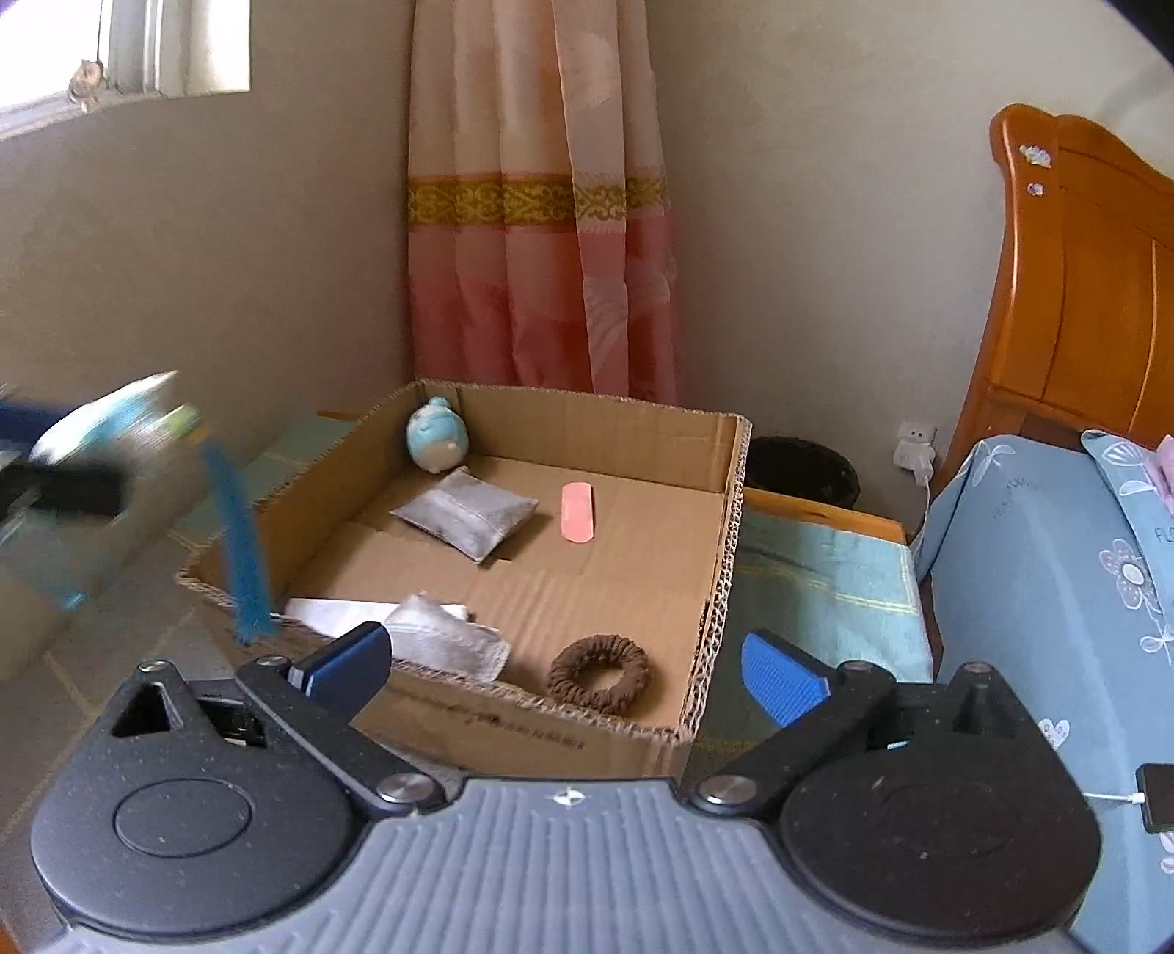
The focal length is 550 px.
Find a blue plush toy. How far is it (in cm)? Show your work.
Location: (437, 435)
Opposite edges: (411, 459), (462, 418)
Size in the image = √((462 - 411)² + (459 - 418)²) = 65 px
Physical size ≈ 4.8 cm
Depth = focal length · physical size / size in the image = 550 · 4.8 / 65 = 40.6 cm
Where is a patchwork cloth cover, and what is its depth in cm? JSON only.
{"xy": [822, 580], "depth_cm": 32.8}
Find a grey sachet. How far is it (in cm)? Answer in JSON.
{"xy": [467, 514], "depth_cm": 33.5}
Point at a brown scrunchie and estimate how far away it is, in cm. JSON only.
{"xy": [599, 674], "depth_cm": 25.7}
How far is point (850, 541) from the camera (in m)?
0.357
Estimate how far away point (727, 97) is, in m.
0.748
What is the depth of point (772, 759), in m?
0.062
